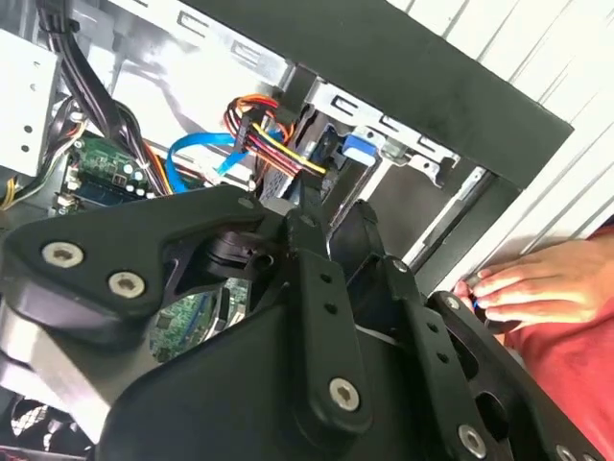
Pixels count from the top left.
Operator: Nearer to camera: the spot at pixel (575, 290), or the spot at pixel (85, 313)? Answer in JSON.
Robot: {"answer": "spot at pixel (85, 313)"}
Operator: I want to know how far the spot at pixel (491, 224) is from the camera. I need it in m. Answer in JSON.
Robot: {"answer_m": 0.203}
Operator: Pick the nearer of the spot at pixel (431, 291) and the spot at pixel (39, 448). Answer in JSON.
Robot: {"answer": "spot at pixel (431, 291)"}
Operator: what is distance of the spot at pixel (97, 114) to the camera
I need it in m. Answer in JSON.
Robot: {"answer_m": 0.210}
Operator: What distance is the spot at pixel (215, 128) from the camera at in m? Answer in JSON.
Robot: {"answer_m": 0.339}
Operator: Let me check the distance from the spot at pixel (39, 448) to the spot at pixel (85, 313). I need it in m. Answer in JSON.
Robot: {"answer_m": 0.375}
